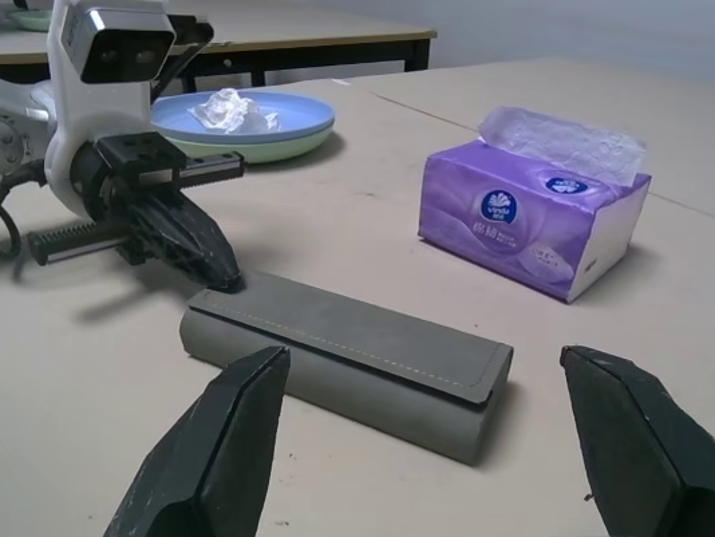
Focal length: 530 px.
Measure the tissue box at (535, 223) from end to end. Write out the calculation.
Actual size ~ 14.2 cm
Opposite edges: (423, 201), (629, 242)
Size in the image = sqrt((629 - 423)**2 + (242 - 201)**2) = 210 px
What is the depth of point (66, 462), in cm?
21.4
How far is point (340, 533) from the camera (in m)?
0.193
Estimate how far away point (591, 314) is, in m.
0.320
